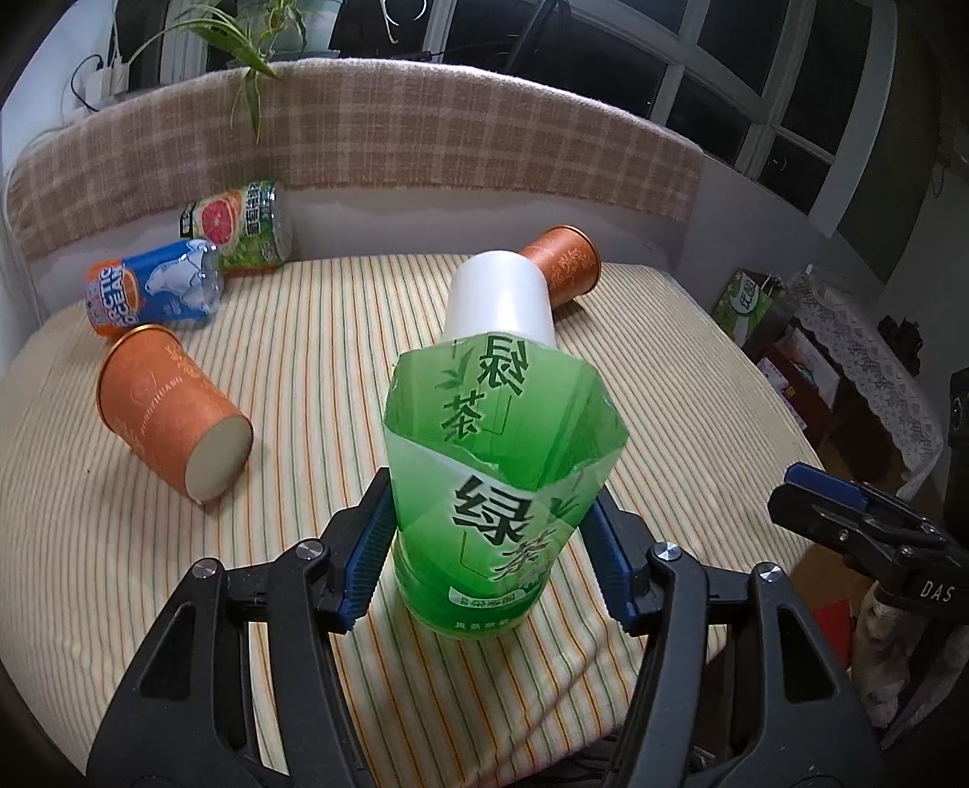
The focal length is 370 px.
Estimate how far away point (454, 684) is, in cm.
12.6
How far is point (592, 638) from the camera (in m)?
0.15
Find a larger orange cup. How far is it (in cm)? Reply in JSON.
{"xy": [169, 439], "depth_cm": 12.0}
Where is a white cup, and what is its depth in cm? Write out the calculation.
Position in the image: (499, 291)
Opposite edges: (448, 294), (549, 299)
Apparent size = sqrt((549 - 448)^2 + (299 - 294)^2) = 101 px
Physical size ≈ 6.4 cm
Depth = focal length * physical size / apparent size = 370 * 6.4 / 101 = 23.4 cm
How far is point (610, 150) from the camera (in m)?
0.37
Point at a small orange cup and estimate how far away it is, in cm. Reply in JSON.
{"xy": [567, 256], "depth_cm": 29.8}
